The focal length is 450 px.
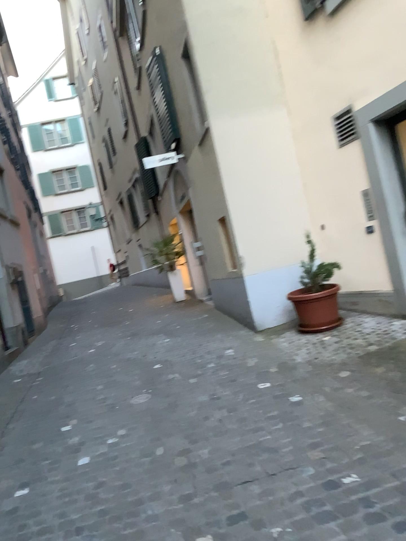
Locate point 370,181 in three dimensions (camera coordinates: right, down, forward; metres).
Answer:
(1.72, -0.85, 4.59)

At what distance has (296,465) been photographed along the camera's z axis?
2.48 meters

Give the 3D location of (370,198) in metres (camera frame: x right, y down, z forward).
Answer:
(1.76, -0.69, 4.72)

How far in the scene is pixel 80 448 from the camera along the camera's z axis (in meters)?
3.25

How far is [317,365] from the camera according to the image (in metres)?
3.96

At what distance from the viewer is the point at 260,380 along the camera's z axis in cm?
389

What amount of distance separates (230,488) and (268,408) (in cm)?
97

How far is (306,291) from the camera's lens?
16.3 ft

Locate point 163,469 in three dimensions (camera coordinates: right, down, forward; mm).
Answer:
(-237, 1238, 2723)

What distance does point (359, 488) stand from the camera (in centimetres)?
219

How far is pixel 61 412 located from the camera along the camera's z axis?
13.4 ft

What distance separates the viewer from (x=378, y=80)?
14.3ft

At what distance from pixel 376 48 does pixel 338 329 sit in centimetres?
282

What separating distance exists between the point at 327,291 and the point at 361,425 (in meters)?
2.25

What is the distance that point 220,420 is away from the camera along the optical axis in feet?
10.6

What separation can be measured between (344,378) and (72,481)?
2125mm

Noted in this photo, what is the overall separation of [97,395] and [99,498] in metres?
1.89
